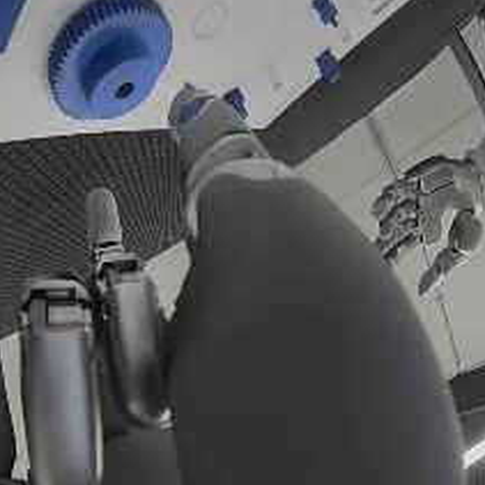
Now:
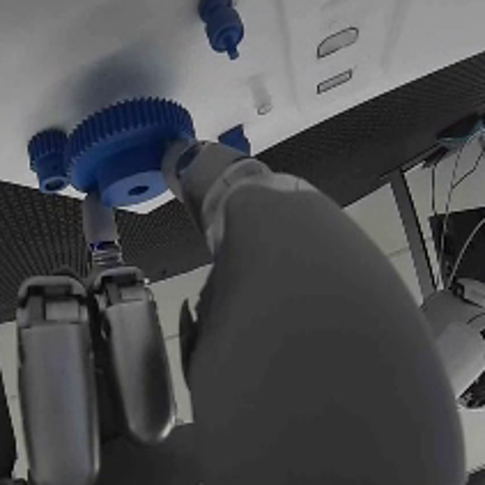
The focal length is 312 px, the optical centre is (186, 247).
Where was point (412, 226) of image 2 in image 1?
[476, 79]
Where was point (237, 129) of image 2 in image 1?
[329, 50]
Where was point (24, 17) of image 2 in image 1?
[241, 33]
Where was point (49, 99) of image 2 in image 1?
[238, 68]
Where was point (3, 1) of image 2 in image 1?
[235, 29]
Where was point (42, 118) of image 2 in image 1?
[231, 79]
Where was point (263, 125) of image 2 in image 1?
[343, 41]
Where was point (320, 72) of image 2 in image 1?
[375, 2]
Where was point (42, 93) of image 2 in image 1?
[237, 65]
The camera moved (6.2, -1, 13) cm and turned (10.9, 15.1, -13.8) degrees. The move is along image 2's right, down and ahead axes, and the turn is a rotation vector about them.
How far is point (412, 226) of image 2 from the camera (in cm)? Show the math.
Match in image 1: (476, 79)
Lens distortion: too large to triangulate
Depth by eye ≈ 77.3 cm
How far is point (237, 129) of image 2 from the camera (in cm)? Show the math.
Match in image 1: (329, 50)
Lens distortion: too large to triangulate
Depth by eye ≈ 21.6 cm
